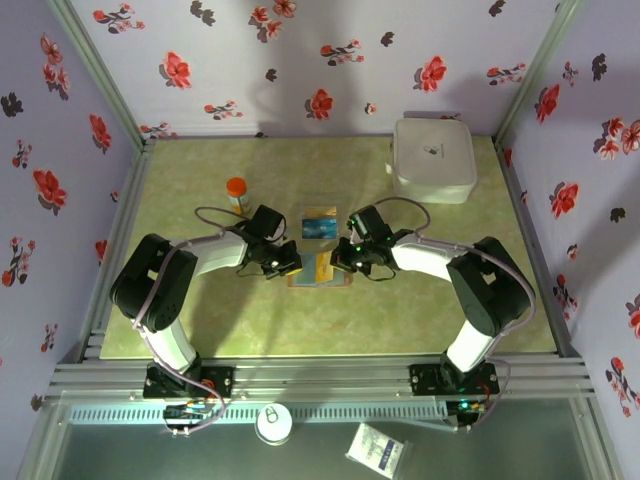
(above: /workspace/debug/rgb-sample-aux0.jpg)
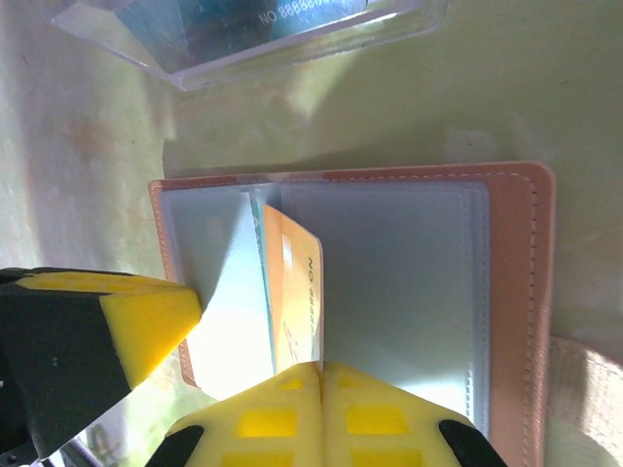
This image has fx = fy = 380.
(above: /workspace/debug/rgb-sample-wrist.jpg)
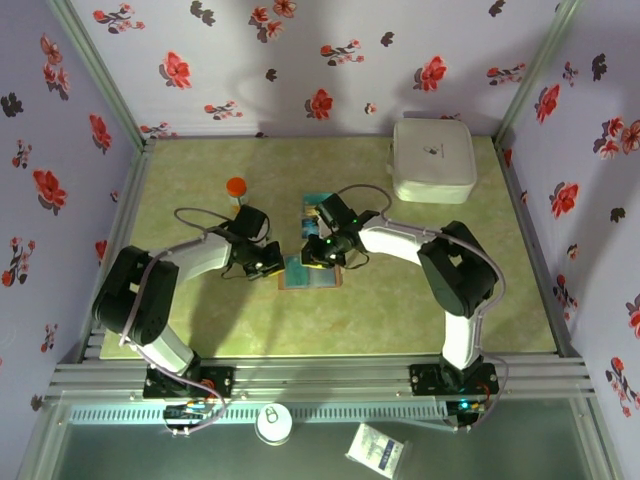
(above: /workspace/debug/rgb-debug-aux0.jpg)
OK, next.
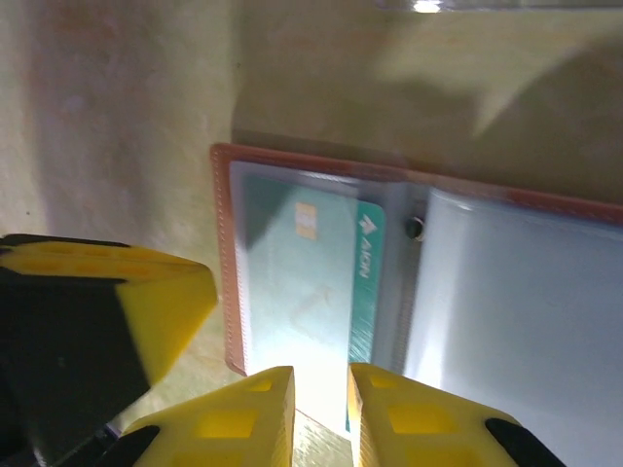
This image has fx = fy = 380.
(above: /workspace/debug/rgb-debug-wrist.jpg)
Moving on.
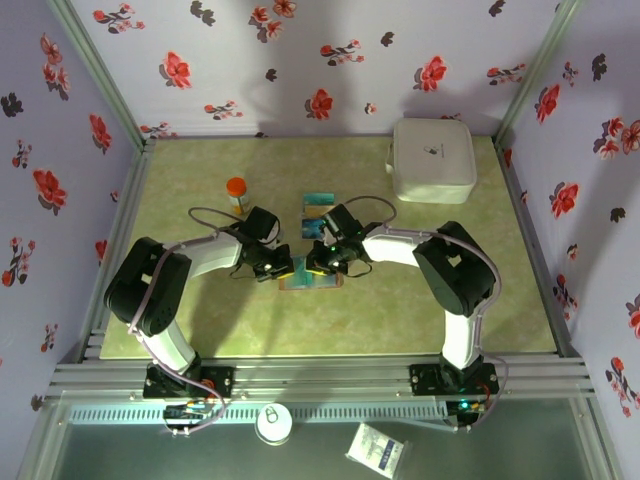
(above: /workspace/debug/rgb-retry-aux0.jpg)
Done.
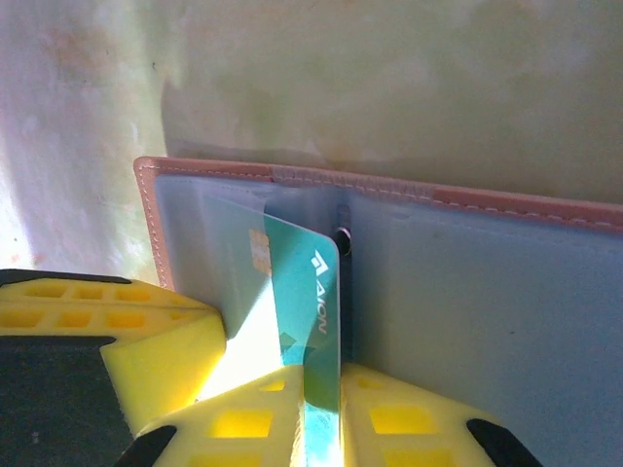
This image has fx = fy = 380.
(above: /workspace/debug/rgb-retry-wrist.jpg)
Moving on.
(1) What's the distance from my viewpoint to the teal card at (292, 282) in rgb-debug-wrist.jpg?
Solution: Approximately 130 mm.
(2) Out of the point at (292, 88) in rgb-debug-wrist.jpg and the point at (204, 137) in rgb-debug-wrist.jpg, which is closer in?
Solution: That would be the point at (292, 88) in rgb-debug-wrist.jpg.
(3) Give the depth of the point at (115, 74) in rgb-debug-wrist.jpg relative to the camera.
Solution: Roughly 174 mm from the viewpoint.
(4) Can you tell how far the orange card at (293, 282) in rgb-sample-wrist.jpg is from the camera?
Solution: Approximately 123 mm.
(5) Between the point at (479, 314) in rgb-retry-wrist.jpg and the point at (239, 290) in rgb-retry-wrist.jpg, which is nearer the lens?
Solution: The point at (479, 314) in rgb-retry-wrist.jpg, I think.
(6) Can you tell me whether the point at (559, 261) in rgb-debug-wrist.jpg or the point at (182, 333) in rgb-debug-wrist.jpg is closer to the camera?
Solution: The point at (559, 261) in rgb-debug-wrist.jpg is closer.
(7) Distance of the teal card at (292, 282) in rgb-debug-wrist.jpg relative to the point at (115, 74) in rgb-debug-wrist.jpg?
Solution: It comes to 132 mm.
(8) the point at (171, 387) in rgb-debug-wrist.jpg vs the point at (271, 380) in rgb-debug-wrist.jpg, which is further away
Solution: That would be the point at (171, 387) in rgb-debug-wrist.jpg.
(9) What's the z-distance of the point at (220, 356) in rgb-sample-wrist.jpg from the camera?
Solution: Around 172 mm.
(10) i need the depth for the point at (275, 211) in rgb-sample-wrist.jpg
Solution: It's 126 mm away.
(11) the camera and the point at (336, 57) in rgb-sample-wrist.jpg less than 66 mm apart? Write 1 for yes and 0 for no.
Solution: 0
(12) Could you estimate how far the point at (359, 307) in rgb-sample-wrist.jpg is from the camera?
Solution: I'd say 121 mm.
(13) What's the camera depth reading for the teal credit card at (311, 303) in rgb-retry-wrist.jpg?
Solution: 85 mm or so.
